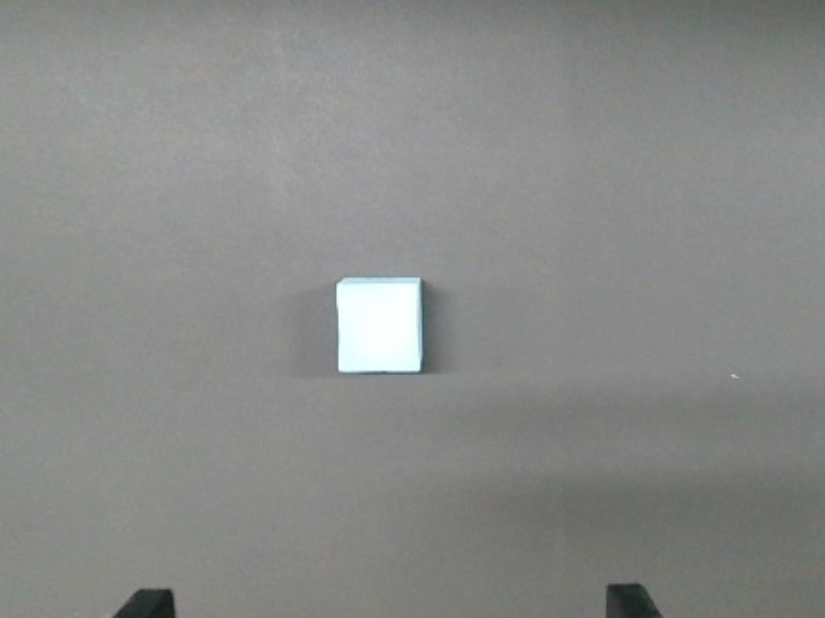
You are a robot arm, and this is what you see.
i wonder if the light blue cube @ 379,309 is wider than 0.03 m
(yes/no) Yes.
